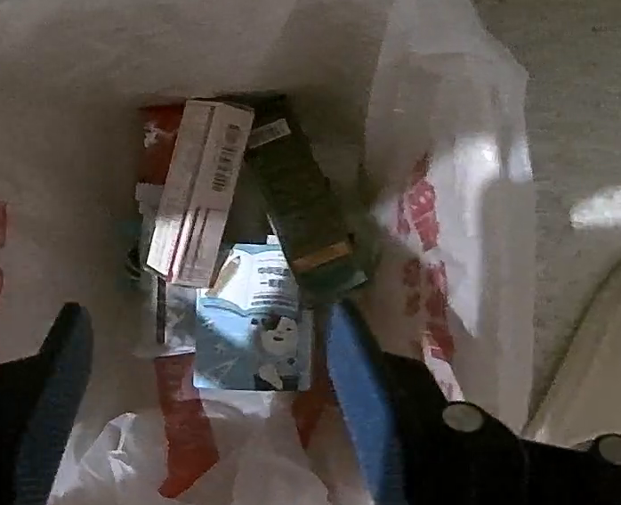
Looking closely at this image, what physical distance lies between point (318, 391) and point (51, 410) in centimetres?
24.0

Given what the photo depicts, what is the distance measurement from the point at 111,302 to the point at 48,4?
22.0cm

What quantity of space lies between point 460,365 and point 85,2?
162mm

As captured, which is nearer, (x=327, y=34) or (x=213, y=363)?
(x=327, y=34)

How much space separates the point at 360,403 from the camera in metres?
0.11

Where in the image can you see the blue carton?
(260, 330)

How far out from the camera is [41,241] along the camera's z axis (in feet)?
0.90

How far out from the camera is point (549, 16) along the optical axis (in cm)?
34.8

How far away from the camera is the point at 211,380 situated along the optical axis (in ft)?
1.06

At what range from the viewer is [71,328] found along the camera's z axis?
0.361 feet

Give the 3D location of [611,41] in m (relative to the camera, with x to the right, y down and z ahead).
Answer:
(0.236, -0.147, 0.349)

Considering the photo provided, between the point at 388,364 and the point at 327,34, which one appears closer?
the point at 388,364

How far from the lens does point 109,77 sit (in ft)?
0.70

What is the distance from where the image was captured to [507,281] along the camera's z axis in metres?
0.16

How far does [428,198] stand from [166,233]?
0.574ft

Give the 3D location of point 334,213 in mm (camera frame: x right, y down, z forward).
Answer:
(14, -22, 313)

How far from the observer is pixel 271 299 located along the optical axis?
0.32 m

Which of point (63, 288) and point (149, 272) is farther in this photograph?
point (149, 272)
